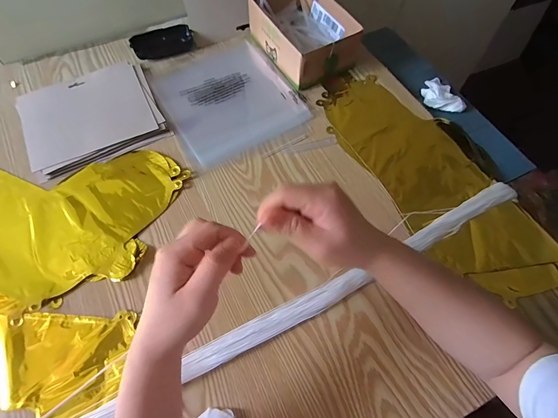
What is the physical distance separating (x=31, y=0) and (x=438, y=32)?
1355 millimetres

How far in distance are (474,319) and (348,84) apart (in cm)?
44.2

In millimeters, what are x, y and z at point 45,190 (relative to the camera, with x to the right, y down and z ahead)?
(-344, -26, 480)

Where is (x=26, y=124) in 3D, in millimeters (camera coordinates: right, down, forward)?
(-402, -135, 524)

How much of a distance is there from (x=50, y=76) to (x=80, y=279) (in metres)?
0.41

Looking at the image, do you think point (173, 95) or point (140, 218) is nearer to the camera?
point (140, 218)

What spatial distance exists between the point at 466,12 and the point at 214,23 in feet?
3.42

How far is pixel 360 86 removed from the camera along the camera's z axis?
0.59m

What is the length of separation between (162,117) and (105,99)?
0.338 feet

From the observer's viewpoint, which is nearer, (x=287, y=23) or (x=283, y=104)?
(x=283, y=104)

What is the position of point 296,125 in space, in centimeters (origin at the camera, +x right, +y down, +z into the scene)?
(2.9, -13.8, 54.9)

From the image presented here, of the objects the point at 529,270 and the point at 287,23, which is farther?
the point at 287,23

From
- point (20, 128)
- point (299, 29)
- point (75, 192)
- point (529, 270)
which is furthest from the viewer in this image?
point (299, 29)

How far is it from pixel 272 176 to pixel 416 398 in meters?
0.34

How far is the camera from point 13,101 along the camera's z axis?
561 millimetres

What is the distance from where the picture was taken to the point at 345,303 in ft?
1.33

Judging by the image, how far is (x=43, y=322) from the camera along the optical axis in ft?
1.25

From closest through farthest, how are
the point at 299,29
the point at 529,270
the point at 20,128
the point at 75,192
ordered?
the point at 529,270 → the point at 75,192 → the point at 20,128 → the point at 299,29

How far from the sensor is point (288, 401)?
351 mm

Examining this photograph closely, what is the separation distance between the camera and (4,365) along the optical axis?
1.188 ft

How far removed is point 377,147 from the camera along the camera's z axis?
52.6 centimetres

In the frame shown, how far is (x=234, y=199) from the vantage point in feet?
1.57

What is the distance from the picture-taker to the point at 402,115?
21.95 inches
